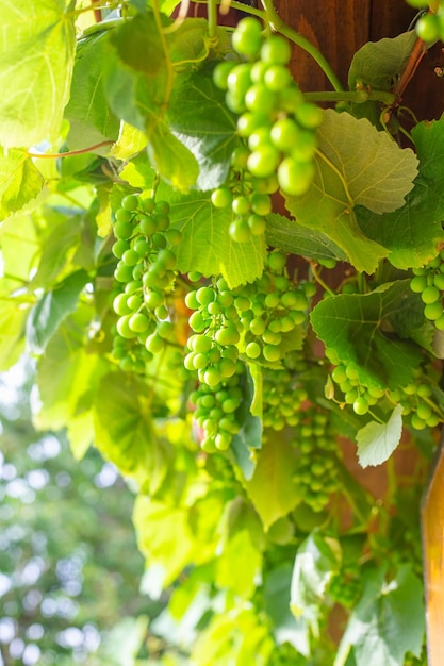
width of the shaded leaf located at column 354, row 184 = 3.4 in.
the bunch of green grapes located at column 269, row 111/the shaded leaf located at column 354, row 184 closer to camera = The bunch of green grapes.
